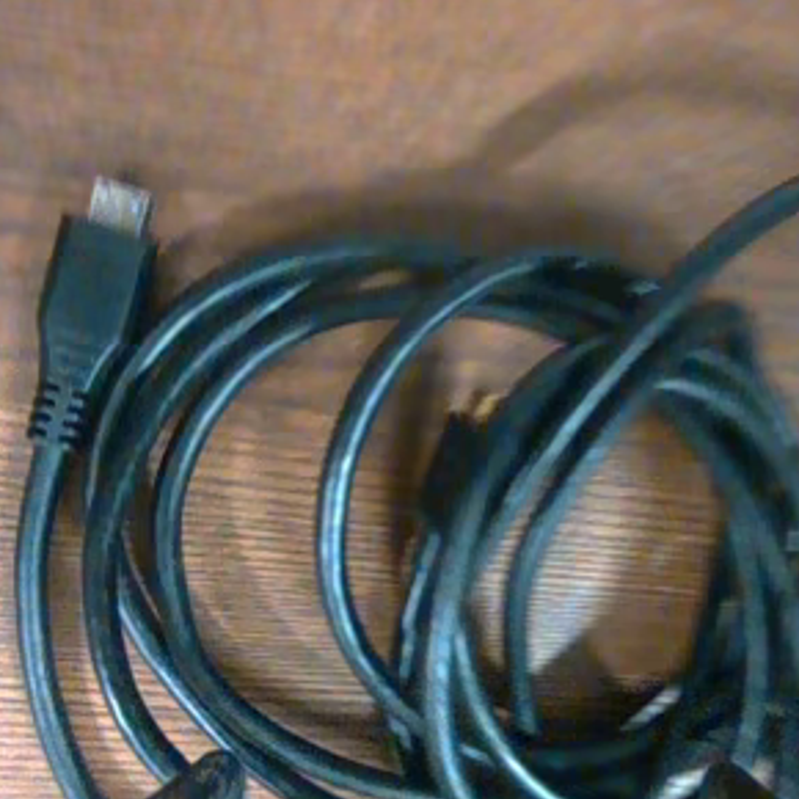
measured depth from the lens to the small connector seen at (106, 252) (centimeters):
15
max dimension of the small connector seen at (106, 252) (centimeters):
5
